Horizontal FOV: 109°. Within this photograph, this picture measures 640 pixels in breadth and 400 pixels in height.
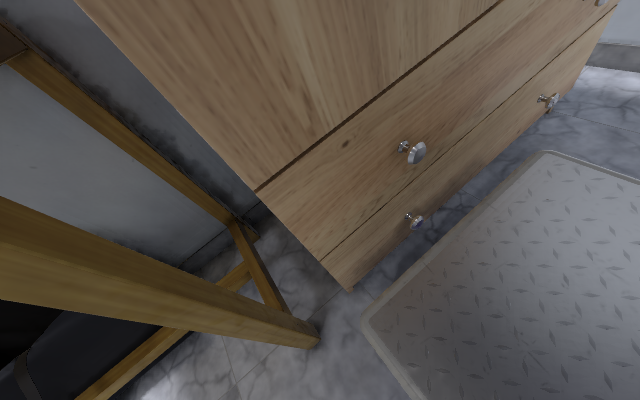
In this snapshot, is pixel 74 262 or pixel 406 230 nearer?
pixel 74 262

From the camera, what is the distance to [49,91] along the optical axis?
1.200 ft

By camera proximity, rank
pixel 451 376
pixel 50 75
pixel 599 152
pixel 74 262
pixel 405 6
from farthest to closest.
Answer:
pixel 599 152 → pixel 50 75 → pixel 451 376 → pixel 405 6 → pixel 74 262

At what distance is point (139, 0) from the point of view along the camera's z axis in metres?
0.123

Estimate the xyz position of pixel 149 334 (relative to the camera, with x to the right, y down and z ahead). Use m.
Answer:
(-0.433, 0.341, 0.586)

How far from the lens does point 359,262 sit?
0.484m

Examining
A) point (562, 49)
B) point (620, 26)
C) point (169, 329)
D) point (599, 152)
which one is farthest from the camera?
point (620, 26)

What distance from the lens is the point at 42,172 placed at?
1.538ft

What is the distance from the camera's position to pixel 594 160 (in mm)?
598

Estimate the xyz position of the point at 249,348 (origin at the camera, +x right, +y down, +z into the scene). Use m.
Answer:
(-0.189, 0.399, 0.620)

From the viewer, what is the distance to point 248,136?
0.651 ft

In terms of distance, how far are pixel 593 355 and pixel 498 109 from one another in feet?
1.330

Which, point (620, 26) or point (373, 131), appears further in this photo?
point (620, 26)

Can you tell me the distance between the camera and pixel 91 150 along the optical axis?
49.2 centimetres

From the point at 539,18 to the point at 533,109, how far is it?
0.938ft

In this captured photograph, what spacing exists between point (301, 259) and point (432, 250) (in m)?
0.405

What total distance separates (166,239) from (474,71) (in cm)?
84.1

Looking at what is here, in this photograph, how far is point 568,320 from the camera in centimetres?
31.6

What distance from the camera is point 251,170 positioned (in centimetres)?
21.9

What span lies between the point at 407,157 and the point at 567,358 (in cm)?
32.9

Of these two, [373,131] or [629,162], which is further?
[629,162]

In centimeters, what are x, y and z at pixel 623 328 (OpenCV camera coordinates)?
(38.8, 16.4, 29.5)

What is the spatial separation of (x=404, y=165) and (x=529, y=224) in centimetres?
24.6
